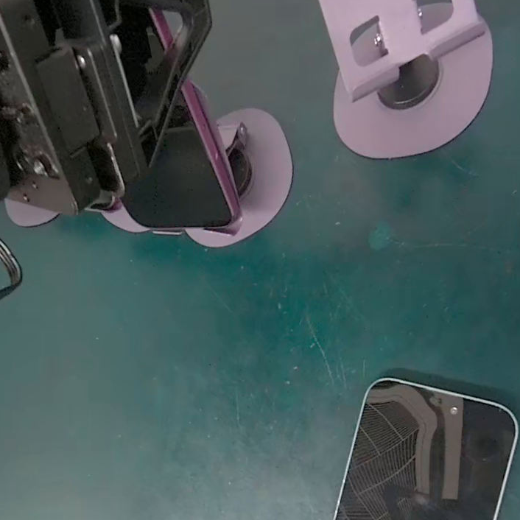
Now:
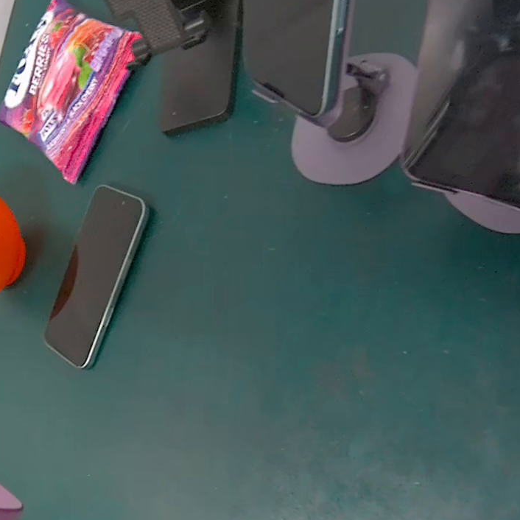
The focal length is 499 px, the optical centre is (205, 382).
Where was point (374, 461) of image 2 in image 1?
[88, 429]
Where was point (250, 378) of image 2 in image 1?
[1, 394]
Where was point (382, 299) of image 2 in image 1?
[75, 302]
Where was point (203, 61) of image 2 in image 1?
out of view
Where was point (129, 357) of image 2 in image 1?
out of view
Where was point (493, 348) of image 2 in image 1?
[143, 316]
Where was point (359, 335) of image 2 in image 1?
[65, 334]
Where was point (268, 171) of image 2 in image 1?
out of view
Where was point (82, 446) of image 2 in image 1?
out of view
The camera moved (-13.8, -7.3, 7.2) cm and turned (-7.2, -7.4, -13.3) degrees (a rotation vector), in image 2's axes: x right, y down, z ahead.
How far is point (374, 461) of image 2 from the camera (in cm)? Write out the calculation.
Match in image 1: (88, 429)
Lens distortion: small
Corrected for the turn = (88, 429) rotated by (7.2, 7.4, 13.3) degrees = (154, 346)
Disparity in x = 154 - 374 = -220 px
Pixels from centre = 154 - 205 = -51 px
Depth = (focal length × move right - pixels from centre × move ahead) / disparity = (499 × (-13.8) - (-51) × 7.2) / (-220) = (-6886.2 - (-367.2)) / (-220) = -6519 / (-220) = 29.6 cm
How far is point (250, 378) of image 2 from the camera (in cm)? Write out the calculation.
Match in image 1: (1, 394)
Lens distortion: small
Corrected for the turn = (1, 394) rotated by (7.2, 7.4, 13.3) degrees = (80, 294)
Disparity in x = 80 - 250 = -170 px
Pixels from centre = 80 - 205 = -125 px
Depth = (focal length × move right - pixels from centre × move ahead) / disparity = (499 × (-13.8) - (-125) × 7.2) / (-170) = (-6886.2 - (-900)) / (-170) = -5986.2 / (-170) = 35.2 cm
